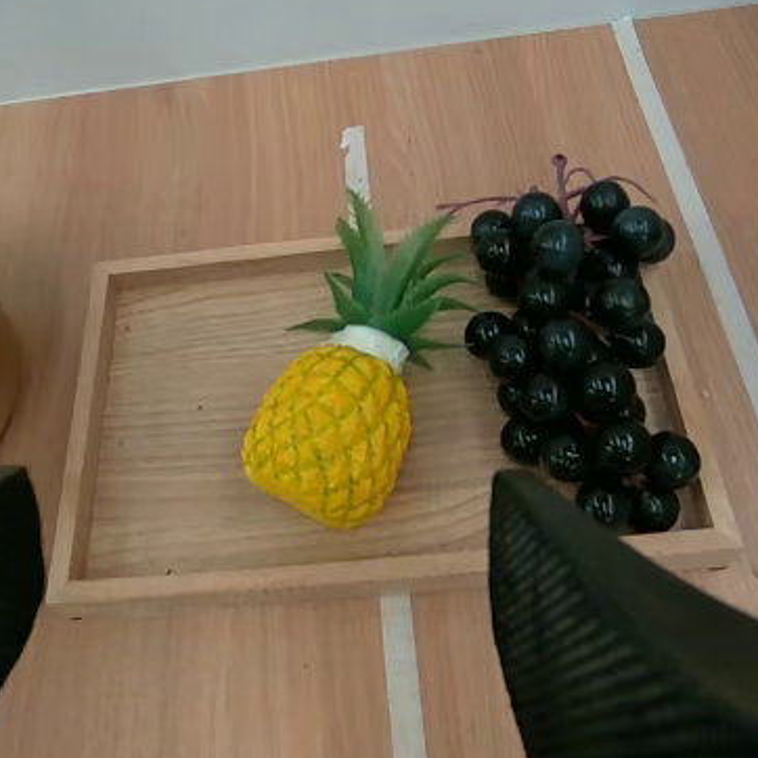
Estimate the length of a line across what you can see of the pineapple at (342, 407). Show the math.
Actual span: about 12.5 cm
Endpoints: (299, 508), (421, 226)
Apparent span = sqrt((421 - 299)^2 + (508 - 226)^2) = 307 px
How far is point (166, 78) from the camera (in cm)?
49.7
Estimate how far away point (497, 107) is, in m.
0.454
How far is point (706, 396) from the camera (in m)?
0.349
